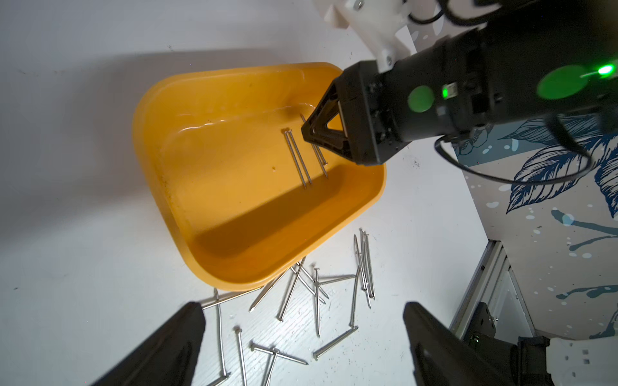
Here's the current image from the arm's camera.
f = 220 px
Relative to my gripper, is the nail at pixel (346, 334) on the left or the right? Pretty sure it's right.
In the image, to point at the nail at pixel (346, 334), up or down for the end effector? Head down to aim at the nail at pixel (346, 334).
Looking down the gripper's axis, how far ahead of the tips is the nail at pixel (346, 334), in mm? It's 108 mm.
